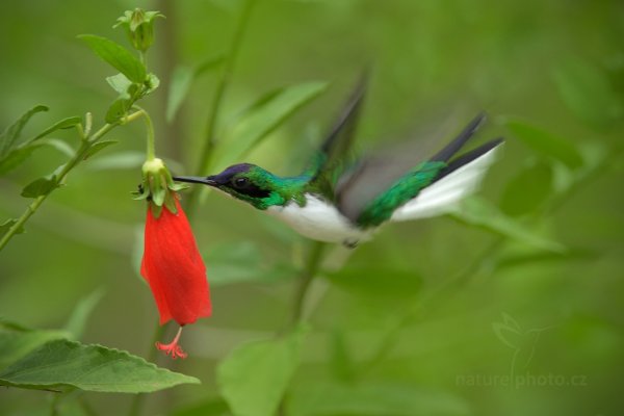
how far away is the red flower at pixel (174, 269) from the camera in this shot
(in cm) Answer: 44.3cm
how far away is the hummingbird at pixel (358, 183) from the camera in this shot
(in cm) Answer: 47.9cm
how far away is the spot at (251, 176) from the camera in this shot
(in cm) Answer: 45.5cm
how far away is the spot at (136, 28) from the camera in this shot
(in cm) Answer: 43.1cm
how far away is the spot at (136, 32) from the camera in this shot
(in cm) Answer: 43.1cm
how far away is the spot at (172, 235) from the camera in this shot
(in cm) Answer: 45.2cm
